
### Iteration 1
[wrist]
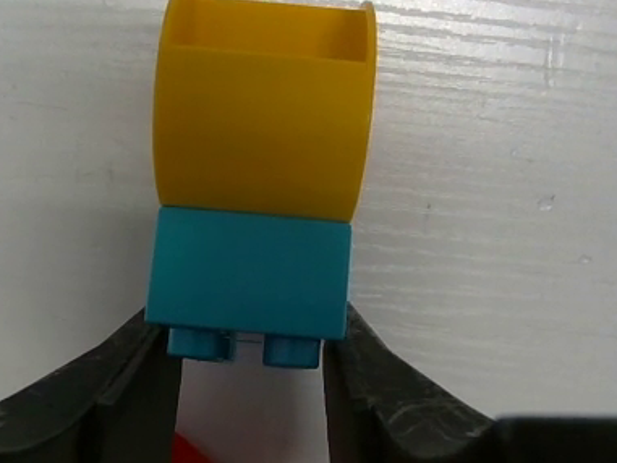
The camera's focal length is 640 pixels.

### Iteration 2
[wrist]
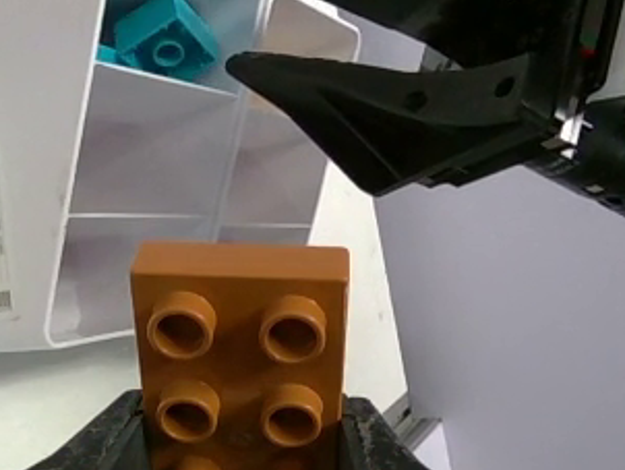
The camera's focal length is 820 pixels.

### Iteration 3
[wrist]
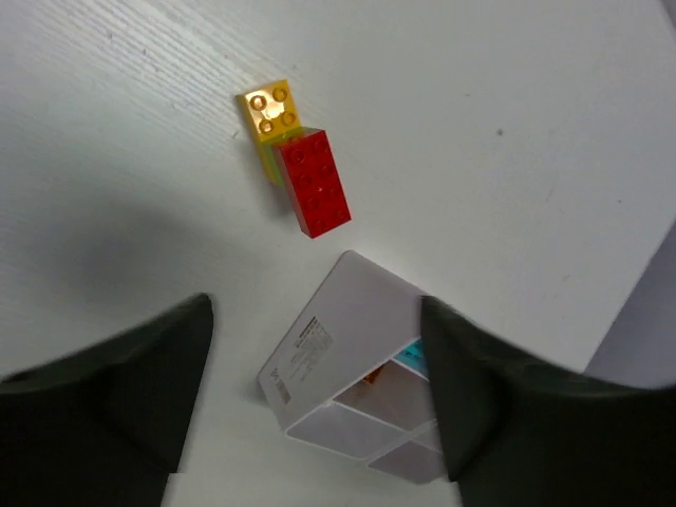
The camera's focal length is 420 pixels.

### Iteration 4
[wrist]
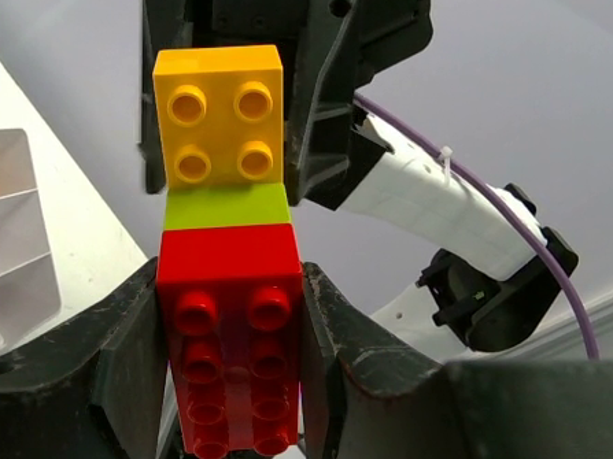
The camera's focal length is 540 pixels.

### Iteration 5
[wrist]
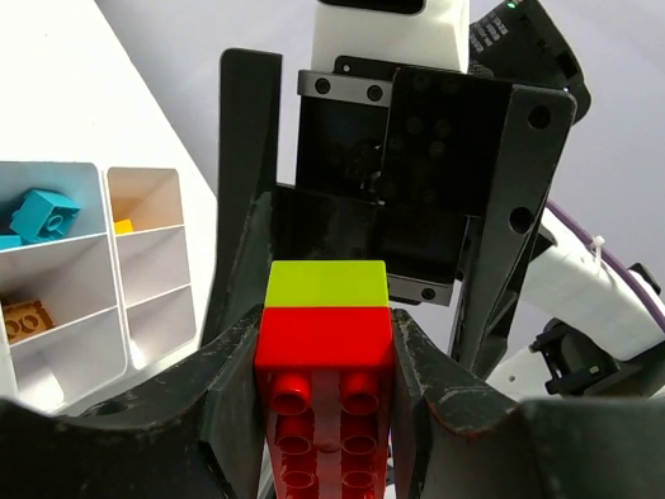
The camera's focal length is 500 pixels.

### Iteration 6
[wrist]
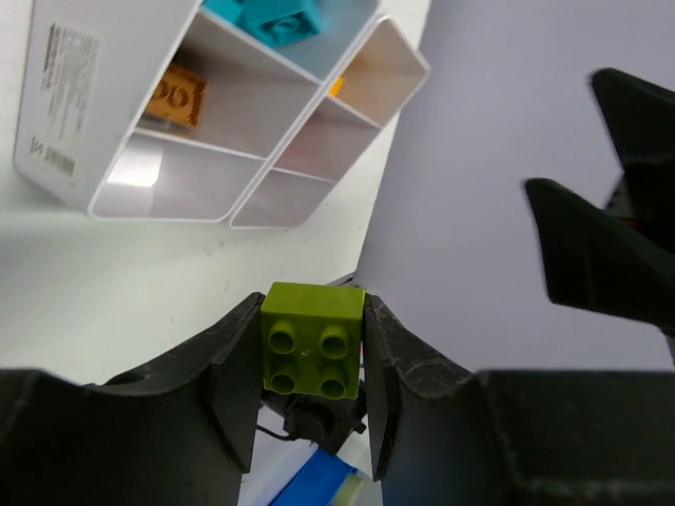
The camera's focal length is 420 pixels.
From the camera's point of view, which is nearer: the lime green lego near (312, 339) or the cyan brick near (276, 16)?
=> lime green lego
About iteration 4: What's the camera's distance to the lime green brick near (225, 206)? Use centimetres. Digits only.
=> 13.8
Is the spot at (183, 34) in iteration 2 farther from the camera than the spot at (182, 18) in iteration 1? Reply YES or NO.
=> YES
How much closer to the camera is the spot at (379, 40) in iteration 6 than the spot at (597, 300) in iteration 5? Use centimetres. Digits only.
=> 10.8
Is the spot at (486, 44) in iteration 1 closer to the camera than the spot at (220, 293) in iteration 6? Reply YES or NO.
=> YES
